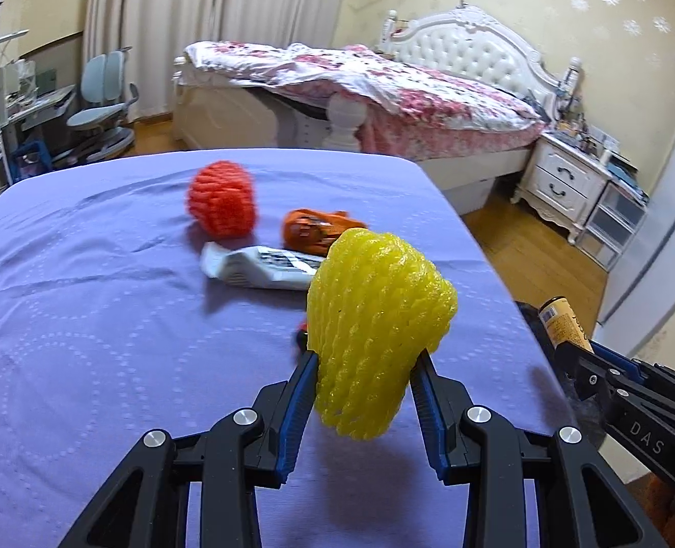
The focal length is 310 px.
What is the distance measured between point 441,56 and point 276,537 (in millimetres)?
2943

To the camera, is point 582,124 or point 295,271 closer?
point 295,271

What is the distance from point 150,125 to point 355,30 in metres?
2.35

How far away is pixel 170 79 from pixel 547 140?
9.651 ft

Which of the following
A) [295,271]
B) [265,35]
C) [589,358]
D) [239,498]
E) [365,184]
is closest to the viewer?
[239,498]

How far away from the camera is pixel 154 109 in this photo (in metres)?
2.15

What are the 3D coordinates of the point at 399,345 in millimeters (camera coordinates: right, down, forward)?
(21, 25, 105)

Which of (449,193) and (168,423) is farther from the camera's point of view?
(449,193)

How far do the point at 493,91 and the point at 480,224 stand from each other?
86.4cm

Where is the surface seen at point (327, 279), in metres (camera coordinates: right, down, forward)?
(-0.004, 0.002, 0.118)

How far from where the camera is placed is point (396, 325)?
104 millimetres

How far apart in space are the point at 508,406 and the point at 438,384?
0.12 metres

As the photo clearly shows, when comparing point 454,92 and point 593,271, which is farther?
point 593,271

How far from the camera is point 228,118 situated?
1167 mm

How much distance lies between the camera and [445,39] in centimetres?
198.9

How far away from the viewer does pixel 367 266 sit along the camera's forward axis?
109 millimetres

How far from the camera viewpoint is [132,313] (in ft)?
0.63

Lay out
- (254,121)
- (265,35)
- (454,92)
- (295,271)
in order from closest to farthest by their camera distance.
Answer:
(295,271) < (254,121) < (454,92) < (265,35)

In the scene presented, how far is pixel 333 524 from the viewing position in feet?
0.38

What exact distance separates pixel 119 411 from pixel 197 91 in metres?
1.82

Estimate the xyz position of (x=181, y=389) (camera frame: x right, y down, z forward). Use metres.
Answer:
(-0.094, 0.067, 0.159)

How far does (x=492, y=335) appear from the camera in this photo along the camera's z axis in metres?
0.21

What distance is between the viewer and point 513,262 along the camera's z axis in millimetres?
1345
